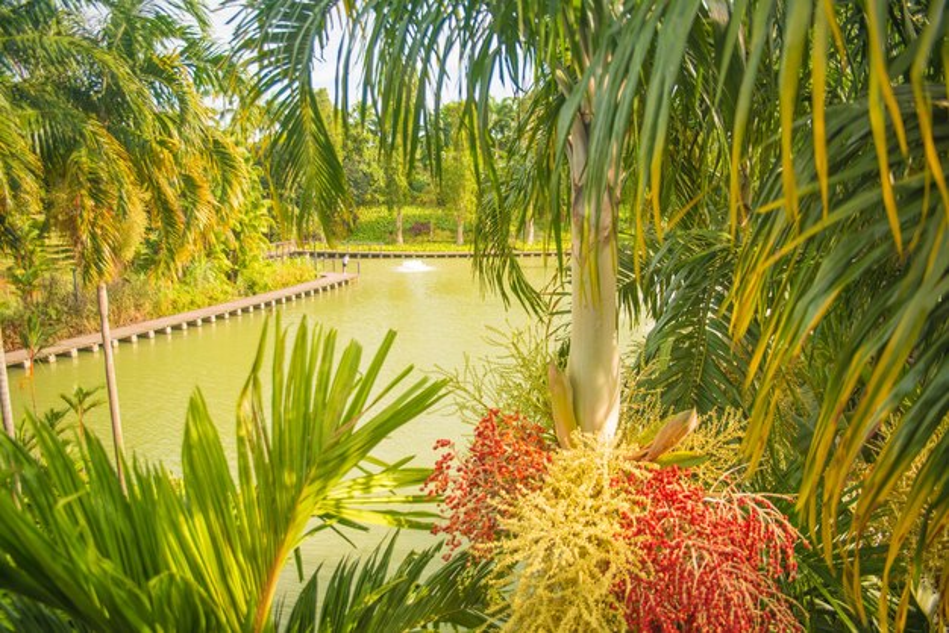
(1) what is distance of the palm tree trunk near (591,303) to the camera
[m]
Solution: Around 4.16 m.
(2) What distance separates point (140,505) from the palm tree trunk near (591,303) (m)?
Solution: 1.61 m or so.
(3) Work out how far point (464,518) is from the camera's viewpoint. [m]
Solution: 4.10 m.
